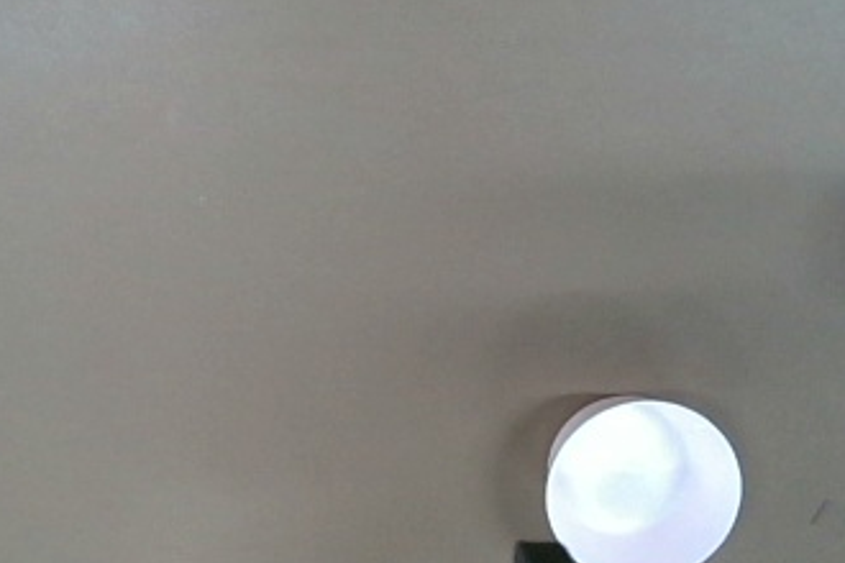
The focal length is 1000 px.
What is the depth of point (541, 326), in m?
0.629
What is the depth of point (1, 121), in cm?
61.6
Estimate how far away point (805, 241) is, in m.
0.616
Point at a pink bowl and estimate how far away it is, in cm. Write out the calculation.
Pixel: (643, 487)
Edges: (546, 492), (743, 492)
Size in pixels = 743 − 546 = 197 px
Actual size ≈ 12.4 cm
Distance from the camera = focal length × actual size / size in pixels = 1000 × 12.4 / 197 = 62.9 cm
